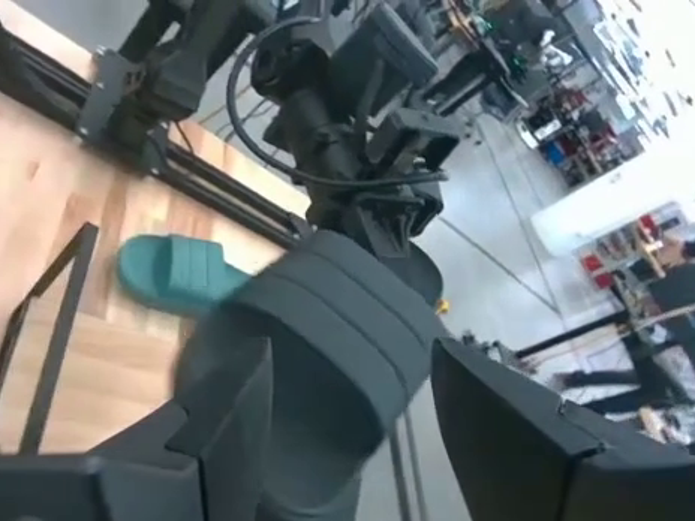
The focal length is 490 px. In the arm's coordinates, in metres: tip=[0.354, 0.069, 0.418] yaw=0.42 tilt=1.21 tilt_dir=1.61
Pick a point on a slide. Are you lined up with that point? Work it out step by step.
Slide: pixel (328, 352)
Spot straight below the gripper: left of the image
Gap right in the image ≈ 0.057 m
Gap up in the image ≈ 0.049 m
Image right, in the arm's axes = (cos(yaw), sin(yaw)) = (cos(0.42), sin(0.42)) = (0.913, 0.408)
Image up, in the arm's axes = (-sin(yaw), cos(yaw)) = (-0.408, 0.913)
Move = gap right × image right + gap up × image up = 0.057 × (0.913, 0.408) + 0.049 × (-0.408, 0.913) = (0.032, 0.068) m
Target = tip + move = (0.354, 0.069) + (0.032, 0.068) = (0.386, 0.137) m
Distance to move = √(0.032² + 0.068²) = 0.075 m
Lined up (within 0.02 m)? 0.075 ≥ 0.02, so no
